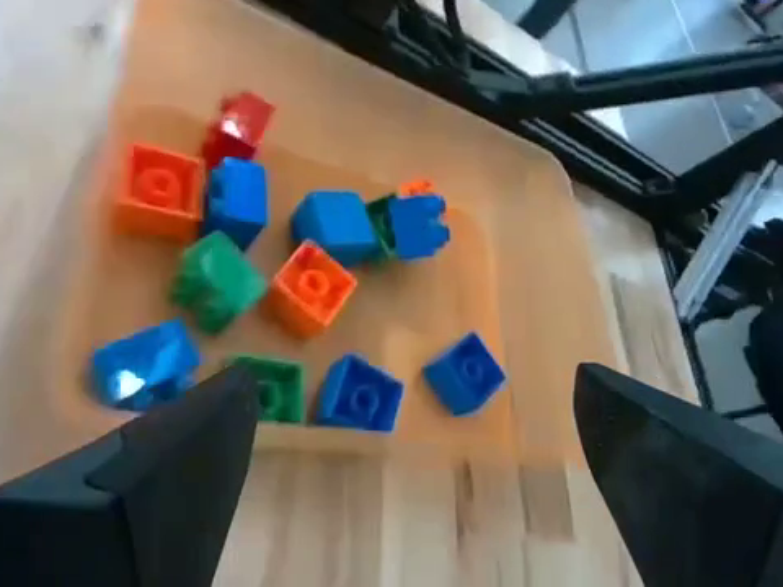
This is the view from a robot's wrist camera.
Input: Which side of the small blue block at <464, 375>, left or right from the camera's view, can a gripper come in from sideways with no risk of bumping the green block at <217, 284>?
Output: Right.
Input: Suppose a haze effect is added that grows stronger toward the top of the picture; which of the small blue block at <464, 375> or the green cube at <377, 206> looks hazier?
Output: The green cube.
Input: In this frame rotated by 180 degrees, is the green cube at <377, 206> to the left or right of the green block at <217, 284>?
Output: Left.
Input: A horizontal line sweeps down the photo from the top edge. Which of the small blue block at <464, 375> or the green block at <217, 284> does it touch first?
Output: The green block.
